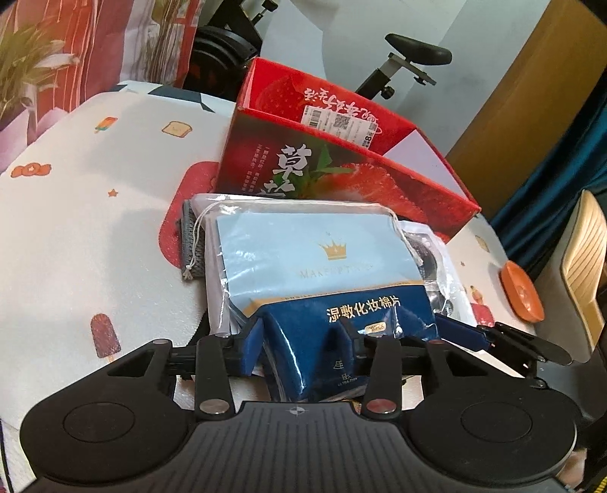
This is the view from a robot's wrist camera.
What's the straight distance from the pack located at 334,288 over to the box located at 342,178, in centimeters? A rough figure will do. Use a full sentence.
Going straight from the pack located at 334,288 to the box located at 342,178 covers 13cm.
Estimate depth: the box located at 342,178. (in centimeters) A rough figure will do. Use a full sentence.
The distance between the lens and the box located at 342,178 is 26cm.
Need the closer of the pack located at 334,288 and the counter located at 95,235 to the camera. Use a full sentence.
Between the pack located at 334,288 and the counter located at 95,235, the one that comes first in depth is the pack.
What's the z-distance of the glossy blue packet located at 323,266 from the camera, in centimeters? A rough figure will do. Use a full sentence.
The glossy blue packet located at 323,266 sits 19cm from the camera.
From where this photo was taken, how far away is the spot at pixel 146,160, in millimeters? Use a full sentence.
The camera is separated from the spot at pixel 146,160 by 307mm.
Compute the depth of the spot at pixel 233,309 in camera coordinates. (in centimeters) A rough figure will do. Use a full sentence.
Measured from the camera, the spot at pixel 233,309 is 16cm away.
